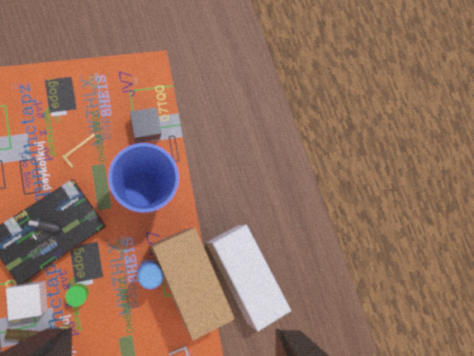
Does the TCP fall short of the cylinder at pixel (77, 295) after 20cm along its heading? Answer yes or no. yes
Please find the distance between the cylinder at pixel (149, 274) and the gripper's fingertips. Use centimeters. Digits only. 28.1
Need to know: does aligning with the block at pixel (248, 277) require a leftward move of the jaws? Answer yes or no. no
How far in the gripper's pointing direction does the spot at (4, 141) lie beyond the fingertips in centimeters? Digits only. 33.9
Calculate the tool-frame translation, excluding approach, that aligns the gripper with the spot at (86, 93). Use centimeters. Digits only. Use signs: + is right and up. -14.3, +16.1
What's the horizontal offset of the box at pixel (43, 246) from the tool tip in this view in centimeters? Digits only. Count right as positive. -17.2
